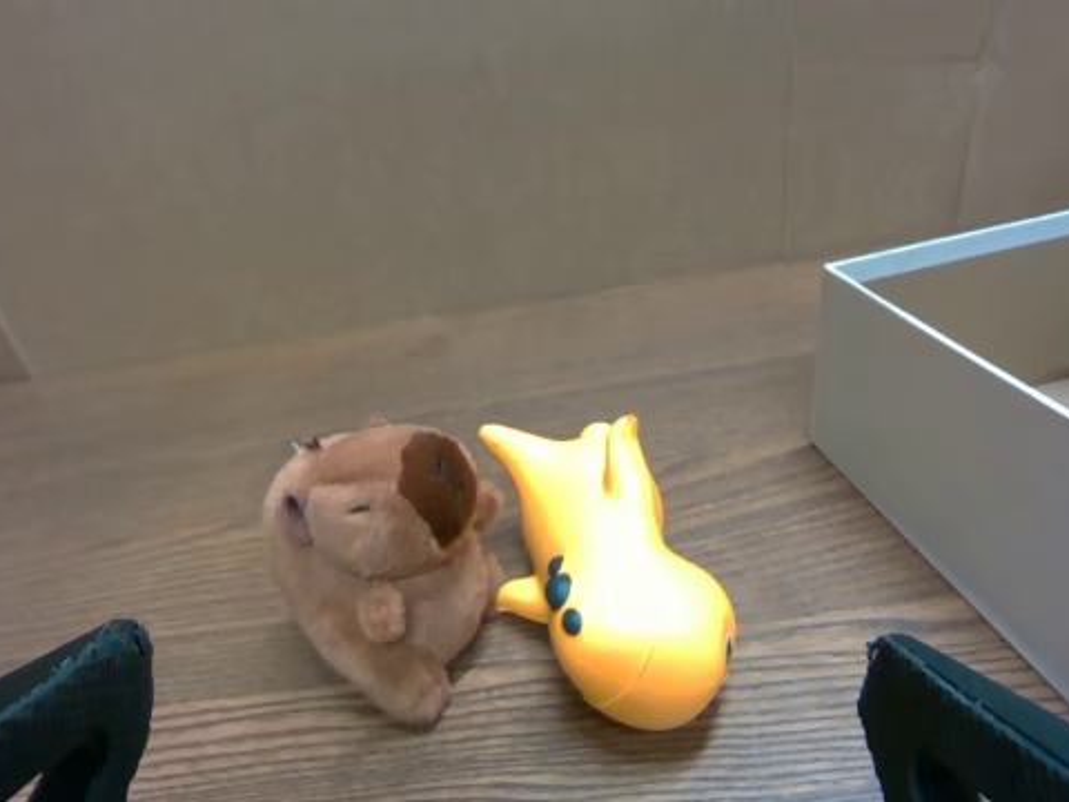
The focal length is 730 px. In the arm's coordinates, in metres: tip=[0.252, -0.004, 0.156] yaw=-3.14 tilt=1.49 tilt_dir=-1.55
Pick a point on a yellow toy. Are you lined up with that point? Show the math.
Yellow toy: at (633, 604)
Where the gripper would land if lowered straight down: below the image
Offset right in the image ≈ 0.024 m
Offset up in the image ≈ 0.106 m
Image right, in the arm's axes = (cos(yaw), sin(yaw)) = (cos(-3.14), sin(-3.14)) = (-1.000, -0.002)
Image up, in the arm's axes = (-sin(yaw), cos(yaw)) = (0.002, -1.000)
Move = offset right × image right + offset up × image up = 0.024 × (-1.000, -0.002) + 0.106 × (0.002, -1.000) = (-0.024, -0.106) m
New position = tip + move = (0.252, -0.004) + (-0.024, -0.106) = (0.228, -0.110) m
Length of the move = √((-0.024)² + (-0.106)²) = 0.109 m
Lined up (within 0.02 m)? 0.109 ≥ 0.02, so no
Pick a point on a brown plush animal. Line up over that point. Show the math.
Brown plush animal: at (381, 509)
Where the gripper would land if lowered straight down: below the image
Offset right in the image ≈ -0.056 m
Offset up in the image ≈ 0.127 m
Image right, in the arm's axes = (cos(yaw), sin(yaw)) = (cos(-3.14), sin(-3.14)) = (-1.000, -0.002)
Image up, in the arm's axes = (-sin(yaw), cos(yaw)) = (0.002, -1.000)
Move = offset right × image right + offset up × image up = -0.056 × (-1.000, -0.002) + 0.127 × (0.002, -1.000) = (0.056, -0.127) m
New position = tip + move = (0.252, -0.004) + (0.056, -0.127) = (0.308, -0.131) m
Length of the move = √(0.056² + (-0.127)²) = 0.139 m
Lined up already (within 0.02 m)? 0.139 ≥ 0.02, so no
